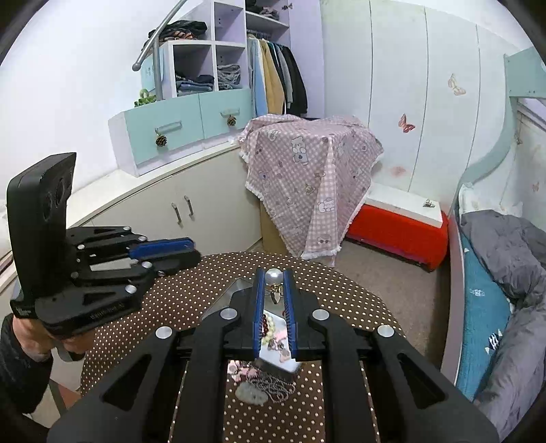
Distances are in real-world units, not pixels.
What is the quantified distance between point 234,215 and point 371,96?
3.997 ft

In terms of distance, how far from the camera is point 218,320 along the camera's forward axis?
0.244ft

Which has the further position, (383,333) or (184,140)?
(184,140)

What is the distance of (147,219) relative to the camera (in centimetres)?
73.8

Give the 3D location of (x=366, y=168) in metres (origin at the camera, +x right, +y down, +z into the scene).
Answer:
(0.579, -0.328, 1.172)

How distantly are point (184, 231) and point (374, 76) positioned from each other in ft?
4.959

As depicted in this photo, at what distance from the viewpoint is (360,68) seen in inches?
42.00

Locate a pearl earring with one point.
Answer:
(274, 276)

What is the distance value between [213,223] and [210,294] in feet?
2.391

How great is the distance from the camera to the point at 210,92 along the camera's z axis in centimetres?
85.2

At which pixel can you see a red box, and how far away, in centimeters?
[399, 232], 117.2 centimeters

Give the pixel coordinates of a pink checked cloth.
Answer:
(307,170)

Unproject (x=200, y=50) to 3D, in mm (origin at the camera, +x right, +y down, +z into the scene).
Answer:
(-364, -880, 762)

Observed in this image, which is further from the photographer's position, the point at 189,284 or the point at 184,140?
the point at 184,140

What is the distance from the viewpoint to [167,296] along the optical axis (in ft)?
1.152

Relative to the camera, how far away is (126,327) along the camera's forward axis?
0.921 ft

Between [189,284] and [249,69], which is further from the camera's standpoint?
[249,69]

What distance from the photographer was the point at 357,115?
1.279 metres

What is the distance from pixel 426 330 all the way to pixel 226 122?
5.209ft

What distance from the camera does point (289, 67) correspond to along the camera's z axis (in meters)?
1.121
